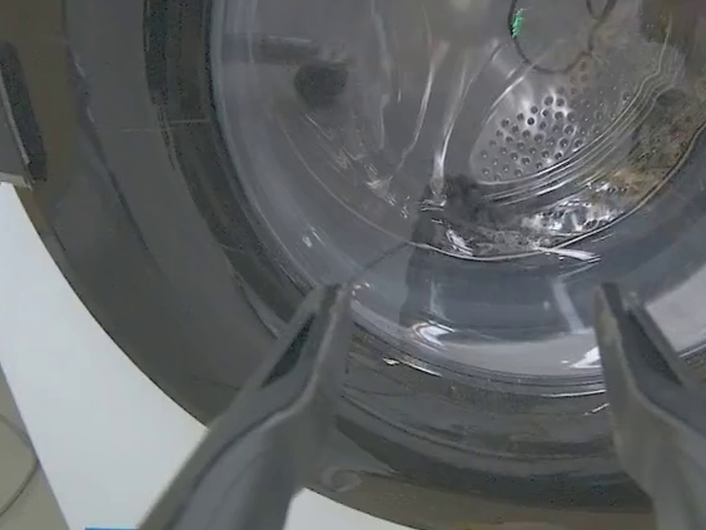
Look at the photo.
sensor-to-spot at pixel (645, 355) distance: 8 cm
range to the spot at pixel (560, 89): 33 cm
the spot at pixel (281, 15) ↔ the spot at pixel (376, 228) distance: 13 cm
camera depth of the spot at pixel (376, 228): 37 cm
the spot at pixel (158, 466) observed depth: 45 cm
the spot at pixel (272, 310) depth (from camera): 35 cm
